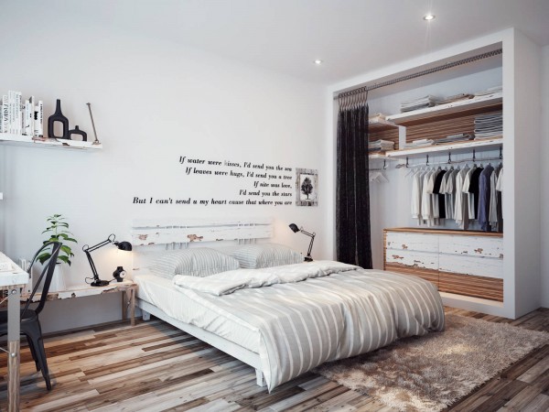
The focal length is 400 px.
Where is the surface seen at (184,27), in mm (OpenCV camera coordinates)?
(-835, -1657, 3750)

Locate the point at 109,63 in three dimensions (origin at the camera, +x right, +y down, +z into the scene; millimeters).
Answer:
(-1518, -1308, 3723)

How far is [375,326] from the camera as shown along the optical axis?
2707 mm

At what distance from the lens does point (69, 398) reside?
2.25 metres

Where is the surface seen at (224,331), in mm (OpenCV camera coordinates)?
(-312, 788, 2537)

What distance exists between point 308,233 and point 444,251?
157 centimetres

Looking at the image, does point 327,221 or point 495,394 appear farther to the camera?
point 327,221

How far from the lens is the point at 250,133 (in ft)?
15.5

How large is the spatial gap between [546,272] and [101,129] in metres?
4.66

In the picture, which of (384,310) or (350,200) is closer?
(384,310)

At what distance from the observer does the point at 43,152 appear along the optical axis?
3.37 m

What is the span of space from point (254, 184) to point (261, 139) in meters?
0.55

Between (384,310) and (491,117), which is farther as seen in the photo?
(491,117)

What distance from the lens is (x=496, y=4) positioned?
3.29m

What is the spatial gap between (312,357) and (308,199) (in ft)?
10.3

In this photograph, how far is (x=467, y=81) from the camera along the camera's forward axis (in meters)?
4.93

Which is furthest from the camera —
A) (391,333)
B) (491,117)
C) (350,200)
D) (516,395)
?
(350,200)

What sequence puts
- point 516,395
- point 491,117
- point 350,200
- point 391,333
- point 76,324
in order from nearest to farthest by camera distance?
1. point 516,395
2. point 391,333
3. point 76,324
4. point 491,117
5. point 350,200

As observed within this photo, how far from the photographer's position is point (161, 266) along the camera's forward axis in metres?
3.73

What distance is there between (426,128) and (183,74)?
319 cm

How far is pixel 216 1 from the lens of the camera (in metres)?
3.27

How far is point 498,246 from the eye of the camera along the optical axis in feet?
13.4

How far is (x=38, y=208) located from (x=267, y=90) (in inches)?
111
